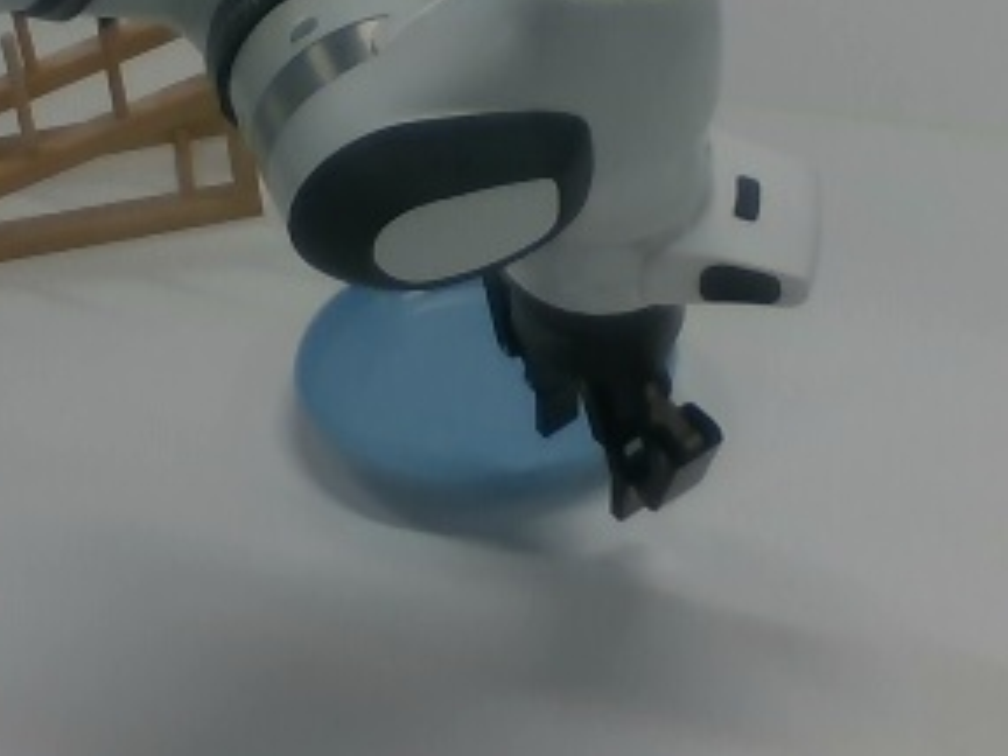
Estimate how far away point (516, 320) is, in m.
0.900
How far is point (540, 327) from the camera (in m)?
0.879
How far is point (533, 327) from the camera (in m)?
0.884
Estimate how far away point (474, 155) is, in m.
0.733
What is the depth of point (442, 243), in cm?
75.2
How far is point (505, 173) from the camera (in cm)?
73.5
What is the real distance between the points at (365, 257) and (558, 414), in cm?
29.5
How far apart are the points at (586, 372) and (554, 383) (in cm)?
10.8
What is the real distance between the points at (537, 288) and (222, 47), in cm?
16.3
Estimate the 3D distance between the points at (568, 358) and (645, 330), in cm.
3.5
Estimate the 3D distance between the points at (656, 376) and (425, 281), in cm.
17.7
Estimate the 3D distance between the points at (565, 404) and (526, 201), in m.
0.286
